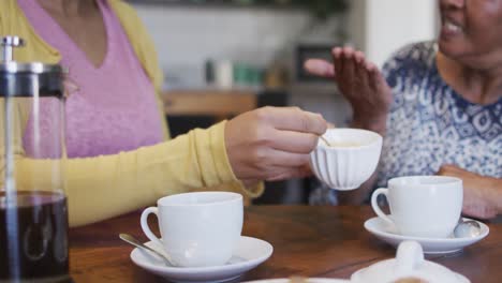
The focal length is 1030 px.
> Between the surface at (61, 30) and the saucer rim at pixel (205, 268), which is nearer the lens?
Between the surface at (61, 30) and the saucer rim at pixel (205, 268), the nearer to the camera turns out to be the saucer rim at pixel (205, 268).
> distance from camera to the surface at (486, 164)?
From the viewpoint of this photo, the surface at (486, 164) is 5.7 ft away.
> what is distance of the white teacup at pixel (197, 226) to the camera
Looking through the camera, the white teacup at pixel (197, 226) is about 3.6 ft away.
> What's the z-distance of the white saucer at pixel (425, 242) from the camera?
The white saucer at pixel (425, 242) sits 3.9 ft from the camera.
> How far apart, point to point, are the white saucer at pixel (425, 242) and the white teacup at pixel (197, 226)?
Going straight from the white saucer at pixel (425, 242) to the white teacup at pixel (197, 226) covers 0.9 ft.
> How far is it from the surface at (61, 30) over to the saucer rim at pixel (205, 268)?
The distance from the surface at (61, 30) to the saucer rim at pixel (205, 268) is 2.2 ft.
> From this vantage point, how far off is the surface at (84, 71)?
The distance from the camera to the surface at (84, 71) comes out to 5.3 ft.
